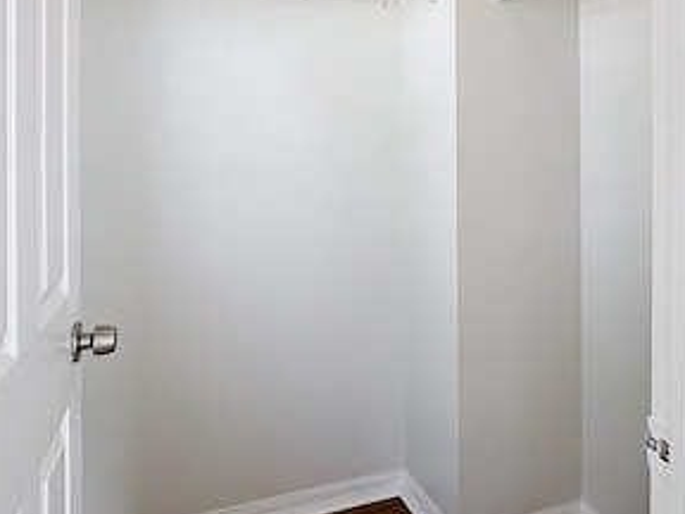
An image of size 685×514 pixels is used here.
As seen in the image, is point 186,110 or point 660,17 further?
point 186,110

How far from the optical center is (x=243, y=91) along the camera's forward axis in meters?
2.24

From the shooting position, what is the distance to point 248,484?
2.49 m

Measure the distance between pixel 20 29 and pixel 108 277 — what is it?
1448 mm

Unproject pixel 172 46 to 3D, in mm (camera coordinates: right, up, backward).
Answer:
(-515, 661, -2164)

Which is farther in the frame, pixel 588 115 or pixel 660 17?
pixel 588 115

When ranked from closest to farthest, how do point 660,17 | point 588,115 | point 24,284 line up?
point 660,17
point 24,284
point 588,115

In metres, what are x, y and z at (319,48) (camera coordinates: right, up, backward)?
(-0.07, 0.70, -2.26)

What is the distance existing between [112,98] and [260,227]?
1.95ft

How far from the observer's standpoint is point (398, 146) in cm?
241

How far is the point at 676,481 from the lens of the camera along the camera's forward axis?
0.73 meters

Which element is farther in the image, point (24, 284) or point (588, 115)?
point (588, 115)

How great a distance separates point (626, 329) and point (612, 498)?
1.76ft

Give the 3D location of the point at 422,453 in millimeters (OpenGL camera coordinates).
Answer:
(287, -637, -2445)

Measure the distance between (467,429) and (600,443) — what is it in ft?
1.47

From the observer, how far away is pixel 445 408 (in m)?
2.24

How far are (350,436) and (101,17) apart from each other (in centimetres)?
158

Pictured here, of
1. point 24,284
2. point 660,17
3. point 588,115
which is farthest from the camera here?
point 588,115

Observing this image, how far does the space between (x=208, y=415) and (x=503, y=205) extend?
1150mm

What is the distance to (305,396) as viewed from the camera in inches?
98.0

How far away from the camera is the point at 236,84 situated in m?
2.23

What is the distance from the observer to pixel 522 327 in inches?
85.8

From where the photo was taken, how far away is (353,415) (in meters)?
2.54
